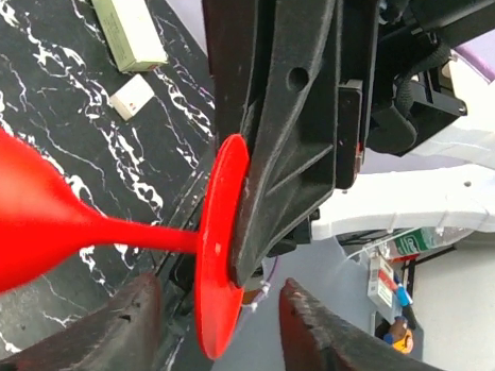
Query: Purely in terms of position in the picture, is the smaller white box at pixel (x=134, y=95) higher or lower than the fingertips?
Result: The smaller white box at pixel (x=134, y=95) is higher in the picture.
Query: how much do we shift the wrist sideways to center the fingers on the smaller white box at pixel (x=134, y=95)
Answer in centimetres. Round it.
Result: 10 cm to the left to line up with the smaller white box at pixel (x=134, y=95).
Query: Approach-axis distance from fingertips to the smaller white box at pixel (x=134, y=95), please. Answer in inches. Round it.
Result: Looks like 15 in.
